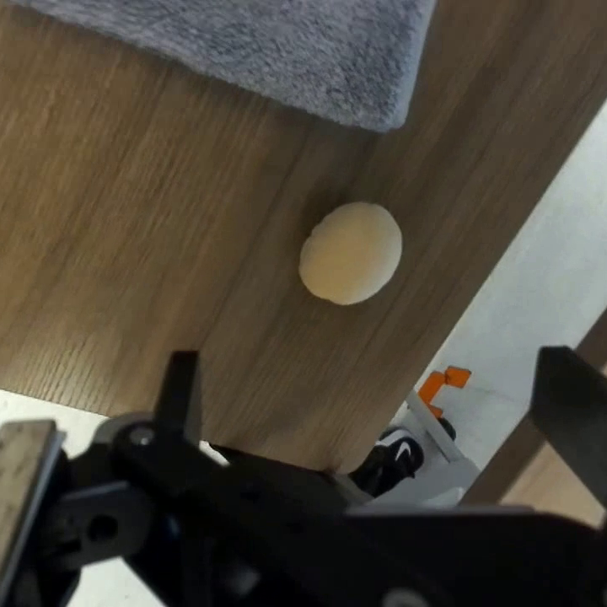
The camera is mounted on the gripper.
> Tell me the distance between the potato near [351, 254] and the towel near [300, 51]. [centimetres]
approx. 9.6cm
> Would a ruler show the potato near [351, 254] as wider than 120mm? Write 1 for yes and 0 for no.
0
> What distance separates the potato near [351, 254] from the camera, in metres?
approx. 0.303m
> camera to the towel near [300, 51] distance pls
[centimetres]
approx. 26.5cm
